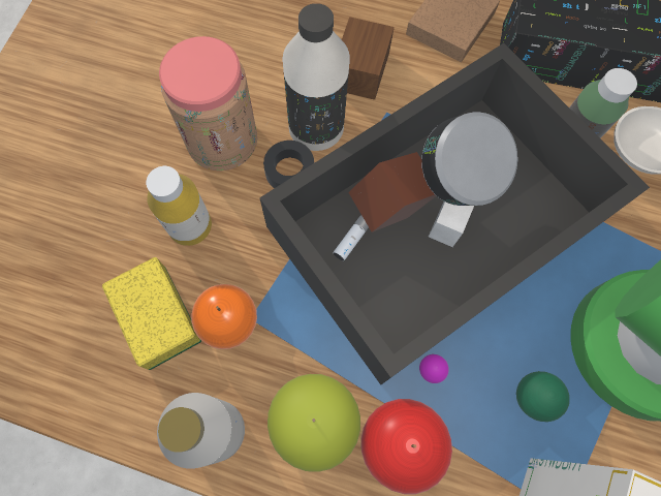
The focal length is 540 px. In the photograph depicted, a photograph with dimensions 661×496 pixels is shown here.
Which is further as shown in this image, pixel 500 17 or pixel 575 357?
pixel 500 17

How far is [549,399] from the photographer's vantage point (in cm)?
48.1

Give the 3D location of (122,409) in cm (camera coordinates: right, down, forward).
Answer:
(-20.1, 15.6, 51.2)

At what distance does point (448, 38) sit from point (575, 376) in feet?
1.28

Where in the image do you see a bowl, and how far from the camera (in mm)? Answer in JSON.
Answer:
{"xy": [653, 141], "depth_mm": 616}

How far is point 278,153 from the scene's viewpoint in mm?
584

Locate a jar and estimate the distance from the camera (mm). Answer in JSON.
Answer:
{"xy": [210, 101], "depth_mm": 477}

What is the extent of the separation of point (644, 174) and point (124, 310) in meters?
0.56

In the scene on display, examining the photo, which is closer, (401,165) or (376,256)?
(401,165)

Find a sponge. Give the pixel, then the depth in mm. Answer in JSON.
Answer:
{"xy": [151, 314], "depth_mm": 507}

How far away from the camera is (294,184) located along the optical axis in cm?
50.8

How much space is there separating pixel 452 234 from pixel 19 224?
460 mm

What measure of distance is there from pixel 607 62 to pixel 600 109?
84 mm

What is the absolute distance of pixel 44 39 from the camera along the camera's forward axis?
65.0cm

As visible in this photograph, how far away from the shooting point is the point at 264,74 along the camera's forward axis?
63.9 centimetres

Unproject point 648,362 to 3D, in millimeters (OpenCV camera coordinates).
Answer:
(270, 97, 477)

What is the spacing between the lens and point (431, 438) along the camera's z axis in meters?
0.44

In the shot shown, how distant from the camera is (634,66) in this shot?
0.59 metres

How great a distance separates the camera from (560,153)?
1.867ft

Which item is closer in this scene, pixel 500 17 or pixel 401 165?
pixel 401 165
